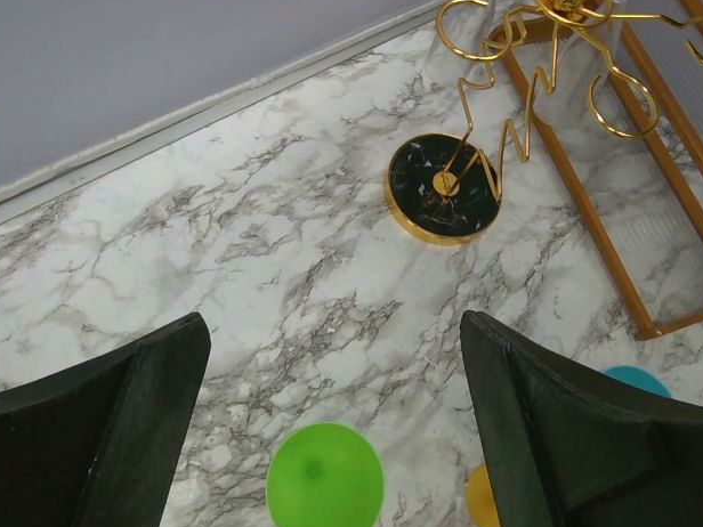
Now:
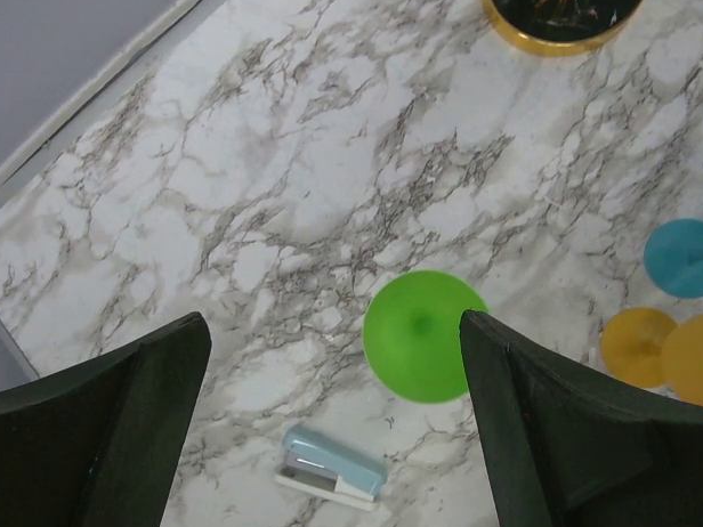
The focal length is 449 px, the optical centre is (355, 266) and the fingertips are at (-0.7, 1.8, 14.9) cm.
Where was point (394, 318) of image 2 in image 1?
[292, 464]
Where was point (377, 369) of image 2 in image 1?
[274, 516]
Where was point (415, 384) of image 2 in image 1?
out of view
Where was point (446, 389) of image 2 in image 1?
out of view
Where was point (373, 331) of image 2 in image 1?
[273, 476]
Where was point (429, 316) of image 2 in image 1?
[323, 463]
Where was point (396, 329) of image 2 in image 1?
[293, 475]
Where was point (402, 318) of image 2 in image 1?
[299, 465]
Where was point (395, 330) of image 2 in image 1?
[292, 476]
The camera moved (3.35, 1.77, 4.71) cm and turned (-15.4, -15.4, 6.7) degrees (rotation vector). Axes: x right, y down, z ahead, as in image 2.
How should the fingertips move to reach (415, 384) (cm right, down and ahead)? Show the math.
In image 1: out of view, so can't triangulate
Depth by eye ≈ 27.3 cm
Right of the camera = (x - centre x) · depth / focal length = (415 - 355) · 27.3 / 449 = 3.6 cm
Down from the camera = (y - centre y) · depth / focal length = (384 - 266) · 27.3 / 449 = 7.2 cm
From the fingertips = (right, down, depth) - fingertips = (3.6, 7.2, 27.3) - (-0.7, 1.8, 14.9) = (4.3, 5.4, 12.4) cm
Would closing now pinch that exact spot? no
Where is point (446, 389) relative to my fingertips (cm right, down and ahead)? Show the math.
In image 1: out of view, so can't triangulate
Depth by eye ≈ 27.1 cm
Right of the camera = (x - centre x) · depth / focal length = (446 - 355) · 27.1 / 449 = 5.5 cm
Down from the camera = (y - centre y) · depth / focal length = (389 - 266) · 27.1 / 449 = 7.4 cm
From the fingertips = (right, down, depth) - fingertips = (5.5, 7.4, 27.1) - (-0.7, 1.8, 14.9) = (6.2, 5.6, 12.2) cm
Would closing now pinch that exact spot? no
